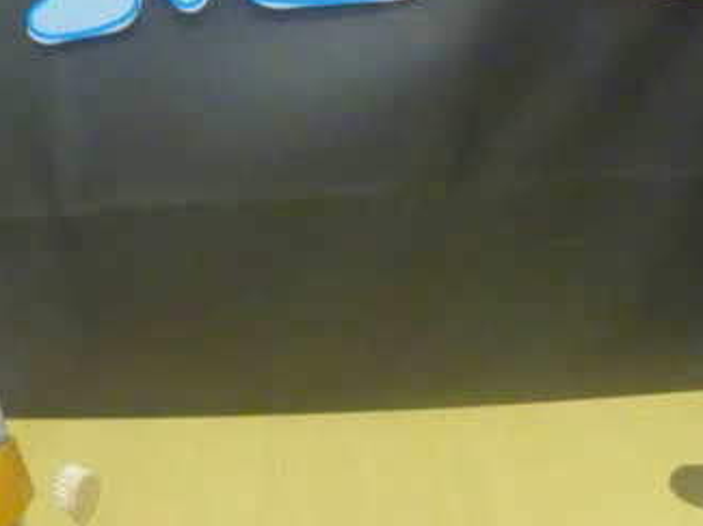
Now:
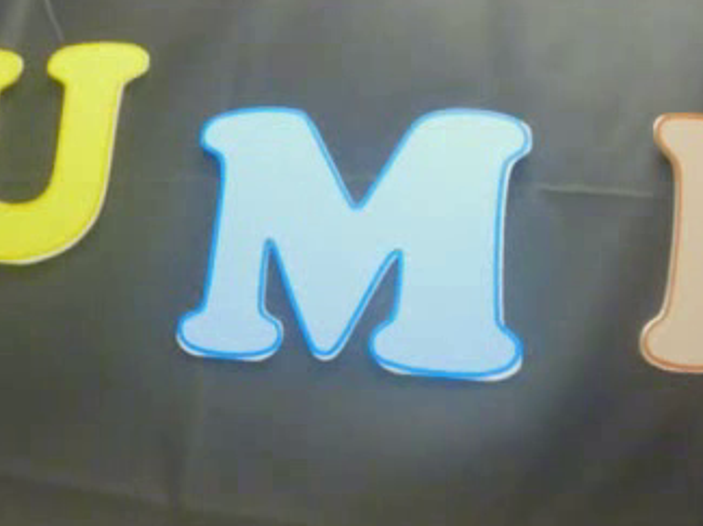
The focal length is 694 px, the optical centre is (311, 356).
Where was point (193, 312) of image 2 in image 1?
[41, 1]
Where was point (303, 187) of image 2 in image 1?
out of view
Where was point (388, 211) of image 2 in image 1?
out of view
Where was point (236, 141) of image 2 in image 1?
out of view
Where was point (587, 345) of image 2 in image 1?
out of view
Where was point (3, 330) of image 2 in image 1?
out of view
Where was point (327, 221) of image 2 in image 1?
out of view
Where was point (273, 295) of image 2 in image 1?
out of view
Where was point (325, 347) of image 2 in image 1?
out of view
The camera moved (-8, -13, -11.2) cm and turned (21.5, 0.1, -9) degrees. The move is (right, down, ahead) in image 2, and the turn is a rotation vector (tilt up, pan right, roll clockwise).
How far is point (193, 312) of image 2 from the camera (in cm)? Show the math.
In image 1: (41, 1)
Lens distortion: too large to triangulate
Estimated depth ≈ 75.1 cm
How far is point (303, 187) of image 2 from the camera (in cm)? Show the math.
In image 1: out of view, so can't triangulate
Estimated depth ≈ 74.3 cm
